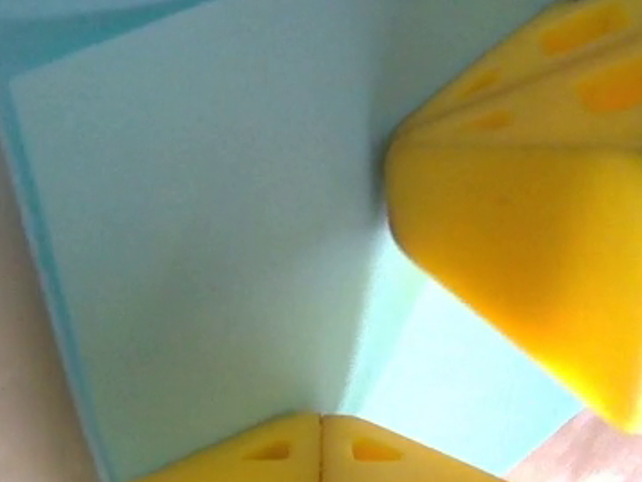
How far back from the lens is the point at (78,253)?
66 mm
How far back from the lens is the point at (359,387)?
100 mm
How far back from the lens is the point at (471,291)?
83 mm
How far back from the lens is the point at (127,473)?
78 mm
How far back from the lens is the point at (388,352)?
101 mm
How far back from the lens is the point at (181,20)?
66 mm
